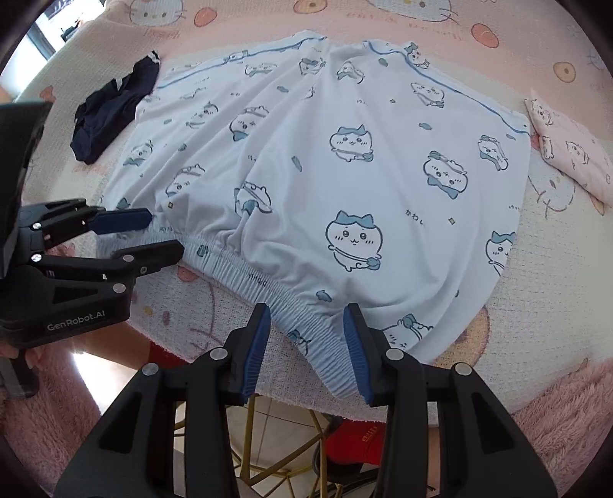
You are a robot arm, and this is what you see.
Measure the straight-line distance from point (x=389, y=154) to point (x=326, y=339).
[A] 2.7 inches
[B] 6.4 inches
[C] 4.2 inches
=> [C]
How far from the camera would you say point (x=354, y=121) is?
[A] 3.0 inches
[B] 5.1 inches
=> [B]
For this image, determine the depth of point (x=428, y=226).
[A] 2.3 inches
[B] 4.3 inches
=> [B]
So how far away from us is point (x=389, y=154) in this picture?
[A] 2.4 inches
[B] 3.4 inches
[C] 4.8 inches
[D] 1.7 inches
=> [C]
What's the camera depth reading for point (x=326, y=339)?
[A] 7.4 inches
[B] 4.0 inches
=> [B]
